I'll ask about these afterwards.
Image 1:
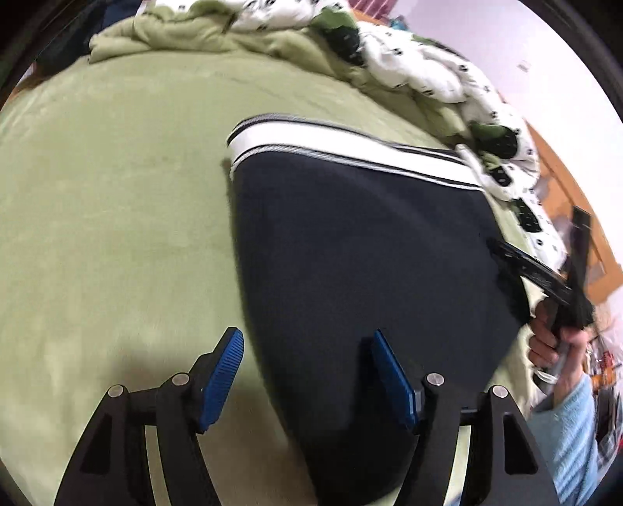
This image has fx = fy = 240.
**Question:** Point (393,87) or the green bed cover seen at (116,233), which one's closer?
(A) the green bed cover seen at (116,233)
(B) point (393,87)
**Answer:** (A) the green bed cover seen at (116,233)

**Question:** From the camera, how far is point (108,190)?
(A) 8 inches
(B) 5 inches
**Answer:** (B) 5 inches

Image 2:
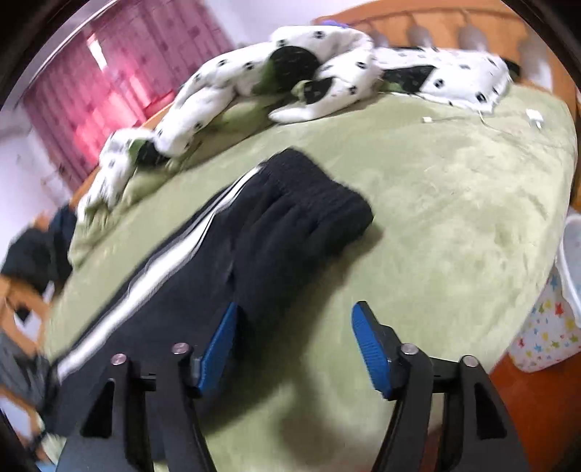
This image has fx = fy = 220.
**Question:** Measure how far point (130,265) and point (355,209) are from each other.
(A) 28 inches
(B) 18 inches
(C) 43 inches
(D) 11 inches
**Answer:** (B) 18 inches

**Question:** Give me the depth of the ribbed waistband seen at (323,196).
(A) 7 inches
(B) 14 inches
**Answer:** (A) 7 inches

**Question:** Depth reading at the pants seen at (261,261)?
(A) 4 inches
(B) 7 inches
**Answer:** (B) 7 inches

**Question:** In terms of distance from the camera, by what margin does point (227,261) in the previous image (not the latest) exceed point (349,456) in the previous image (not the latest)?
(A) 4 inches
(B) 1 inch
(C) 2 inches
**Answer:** (C) 2 inches

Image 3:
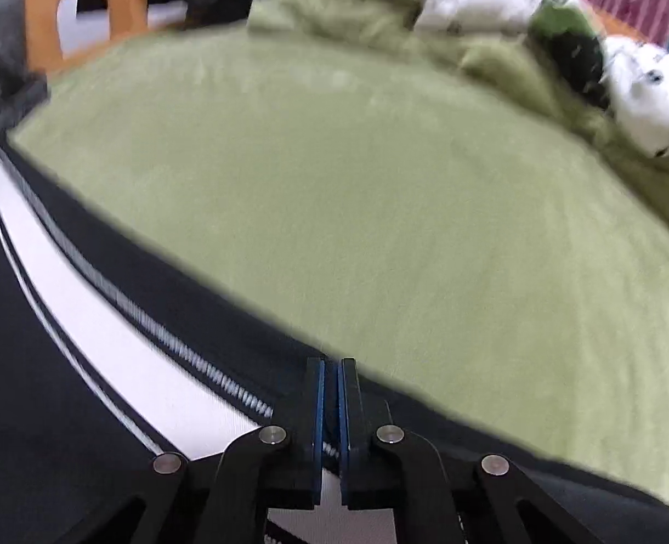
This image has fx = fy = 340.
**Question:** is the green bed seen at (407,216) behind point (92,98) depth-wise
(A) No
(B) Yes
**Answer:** (A) No

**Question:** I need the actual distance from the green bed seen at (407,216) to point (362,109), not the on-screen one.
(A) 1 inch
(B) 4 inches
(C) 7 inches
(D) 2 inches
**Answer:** (C) 7 inches

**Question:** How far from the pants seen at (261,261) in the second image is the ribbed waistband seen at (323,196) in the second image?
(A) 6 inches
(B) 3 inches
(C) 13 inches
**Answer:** (B) 3 inches

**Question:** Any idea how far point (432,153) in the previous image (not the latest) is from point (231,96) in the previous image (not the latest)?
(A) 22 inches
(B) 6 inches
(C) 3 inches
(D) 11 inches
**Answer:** (A) 22 inches

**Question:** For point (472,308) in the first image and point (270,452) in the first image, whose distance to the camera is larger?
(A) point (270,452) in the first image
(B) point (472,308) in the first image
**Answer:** (B) point (472,308) in the first image

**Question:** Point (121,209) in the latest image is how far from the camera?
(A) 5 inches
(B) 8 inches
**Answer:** (B) 8 inches

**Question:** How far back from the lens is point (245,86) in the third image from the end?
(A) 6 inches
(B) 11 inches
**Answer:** (B) 11 inches

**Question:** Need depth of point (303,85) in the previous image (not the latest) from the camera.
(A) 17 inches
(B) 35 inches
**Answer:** (A) 17 inches

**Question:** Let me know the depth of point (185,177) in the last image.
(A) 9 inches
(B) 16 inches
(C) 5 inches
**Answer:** (A) 9 inches

